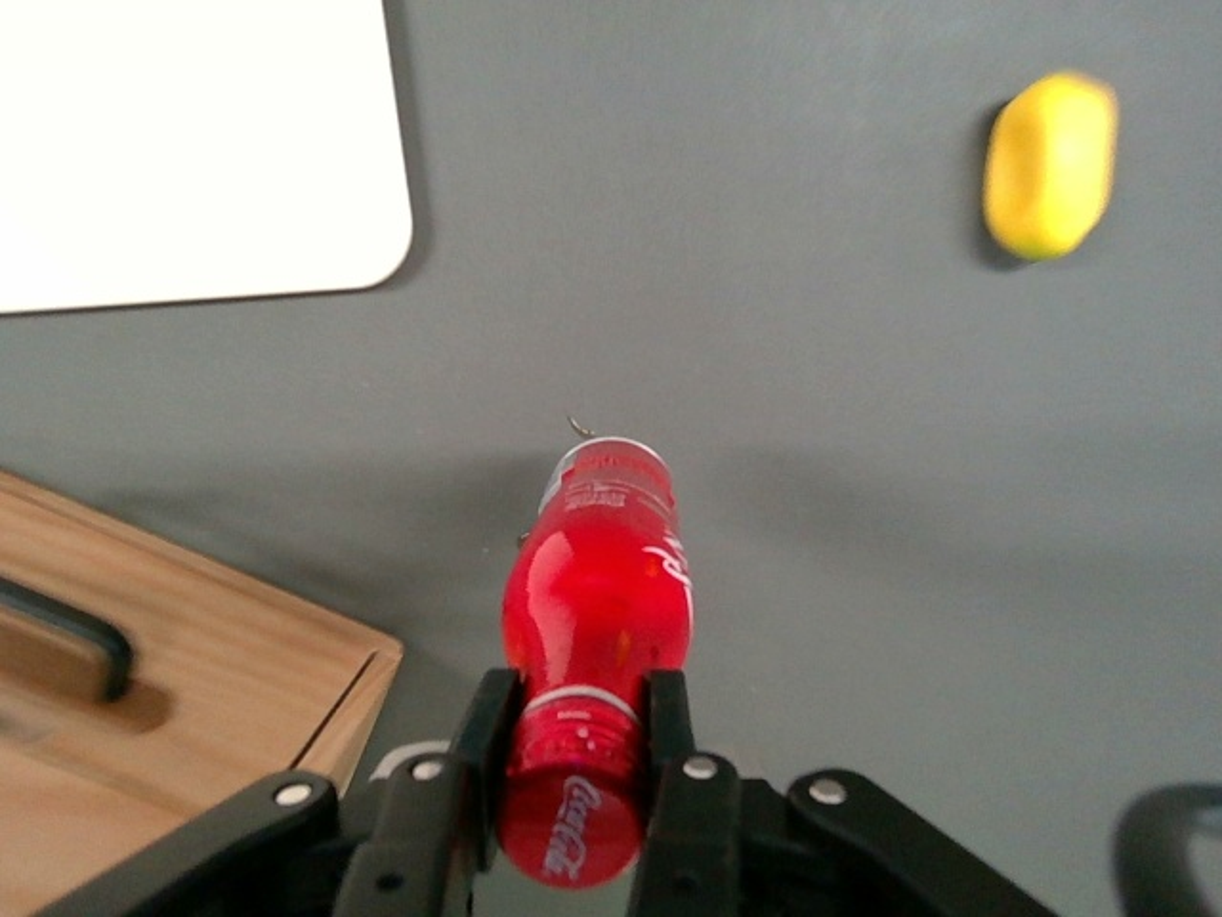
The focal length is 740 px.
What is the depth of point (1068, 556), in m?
0.435
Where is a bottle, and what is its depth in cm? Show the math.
Location: (596, 616)
Opposite edges: (509, 661), (683, 664)
Size in the image = √((683 - 509)² + (664 - 661)²) = 174 px
Real size ≈ 4.0 cm
Depth = focal length × real size / size in the image = 740 × 4.0 / 174 = 17.0 cm
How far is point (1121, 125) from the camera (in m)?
0.366
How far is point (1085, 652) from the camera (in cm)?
45.3
